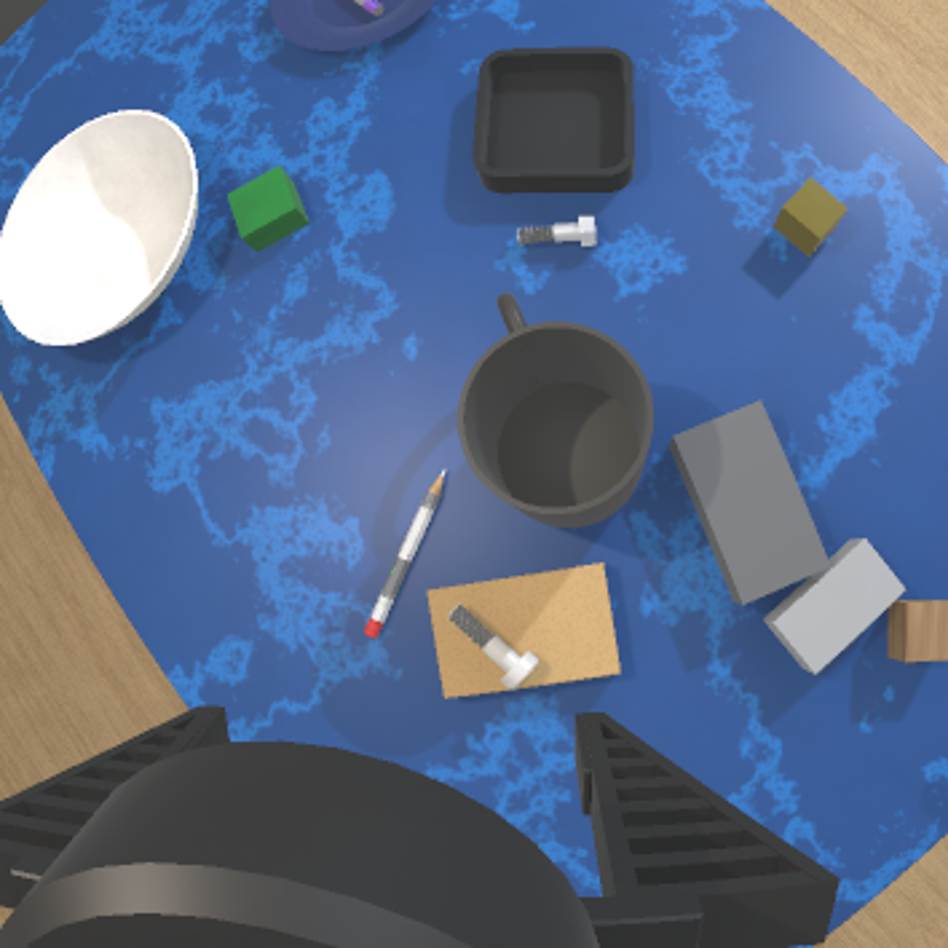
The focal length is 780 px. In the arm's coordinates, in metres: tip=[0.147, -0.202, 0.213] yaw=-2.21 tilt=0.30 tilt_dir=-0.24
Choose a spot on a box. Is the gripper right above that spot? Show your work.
Box: pixel (528, 622)
Spot straight below the gripper: (531, 633)
Offset right in the picture ≈ -0.001 m
Offset up in the picture ≈ 0.007 m
Picture right, in the arm's axes = (cos(yaw), sin(yaw)) = (cos(-2.21), sin(-2.21)) = (-0.597, -0.803)
Picture up, in the arm's axes = (-sin(yaw), cos(yaw)) = (0.803, -0.597)
Move = offset right × picture right + offset up × picture up = -0.001 × (-0.597, -0.803) + 0.007 × (0.803, -0.597) = (0.006, -0.003) m
New position = tip + move = (0.147, -0.202) + (0.006, -0.003) = (0.153, -0.205) m
Distance to move = √(0.006² + (-0.003)²) = 0.007 m
Lined up (within 0.02 m)? 0.007 < 0.02, so yes
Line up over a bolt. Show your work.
Bolt: pixel (494, 649)
Spot straight below the gripper: (531, 633)
Offset right in the picture ≈ -0.018 m
Offset up in the picture ≈ -0.007 m
Picture right, in the arm's axes = (cos(yaw), sin(yaw)) = (cos(-2.21), sin(-2.21)) = (-0.597, -0.803)
Picture up, in the arm's axes = (-sin(yaw), cos(yaw)) = (0.803, -0.597)
Move = offset right × picture right + offset up × picture up = -0.018 × (-0.597, -0.803) + (-0.007) × (0.803, -0.597) = (0.005, 0.019) m
New position = tip + move = (0.147, -0.202) + (0.005, 0.019) = (0.152, -0.183) m
Distance to move = √(0.005² + 0.019²) = 0.01965 m
Already lined up (within 0.02 m)? 0.01965 < 0.02, so yes
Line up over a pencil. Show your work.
Pencil: pixel (405, 558)
Spot straight below the gripper: (531, 633)
Offset right in the picture ≈ -0.076 m
Offset up in the picture ≈ 0.044 m
Picture right, in the arm's axes = (cos(yaw), sin(yaw)) = (cos(-2.21), sin(-2.21)) = (-0.597, -0.803)
Picture up, in the arm's axes = (-sin(yaw), cos(yaw)) = (0.803, -0.597)
Move = offset right × picture right + offset up × picture up = -0.076 × (-0.597, -0.803) + 0.044 × (0.803, -0.597) = (0.081, 0.035) m
New position = tip + move = (0.147, -0.202) + (0.081, 0.035) = (0.228, -0.167) m
Distance to move = √(0.081² + 0.035²) = 0.088 m
Already lined up (within 0.02 m)? 0.088 ≥ 0.02, so no
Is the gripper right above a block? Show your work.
Block: pixel (748, 502)
Spot straight below the gripper: (531, 633)
Offset right in the picture ≈ 0.124 m
Offset up in the picture ≈ 0.072 m
Picture right, in the arm's axes = (cos(yaw), sin(yaw)) = (cos(-2.21), sin(-2.21)) = (-0.597, -0.803)
Picture up, in the arm's axes = (-sin(yaw), cos(yaw)) = (0.803, -0.597)
Move = offset right × picture right + offset up × picture up = 0.124 × (-0.597, -0.803) + 0.072 × (0.803, -0.597) = (-0.016, -0.143) m
New position = tip + move = (0.147, -0.202) + (-0.016, -0.143) = (0.131, -0.345) m
Distance to move = √((-0.016)² + (-0.143)²) = 0.144 m
Lined up (within 0.02 m)? 0.144 ≥ 0.02, so no
